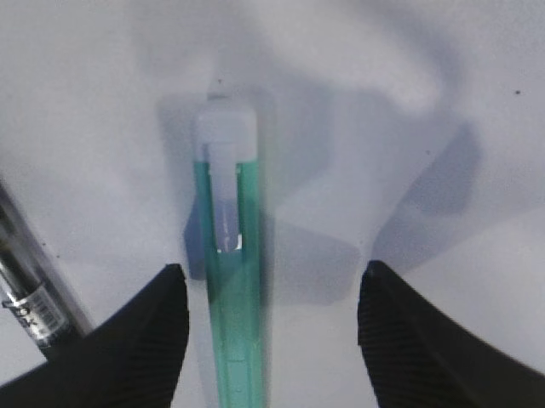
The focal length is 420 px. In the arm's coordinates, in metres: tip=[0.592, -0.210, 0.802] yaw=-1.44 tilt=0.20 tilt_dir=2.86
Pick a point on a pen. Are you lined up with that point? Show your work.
Pen: at (226, 123)
Where the gripper would land: (270, 264)
Error right in the picture ≈ -0.010 m
Error up in the picture ≈ 0.048 m
Picture right, in the arm's axes = (cos(yaw), sin(yaw)) = (cos(-1.44), sin(-1.44)) = (0.130, -0.991)
Picture up, in the arm's axes = (-sin(yaw), cos(yaw)) = (0.991, 0.130)
Move = error right × picture right + error up × picture up = -0.010 × (0.130, -0.991) + 0.048 × (0.991, 0.130) = (0.046, 0.016) m
New position = tip + move = (0.592, -0.210) + (0.046, 0.016) = (0.638, -0.194) m
Distance to move = √(0.046² + 0.016²) = 0.049 m
Lined up (within 0.02 m)? 0.049 ≥ 0.02, so no
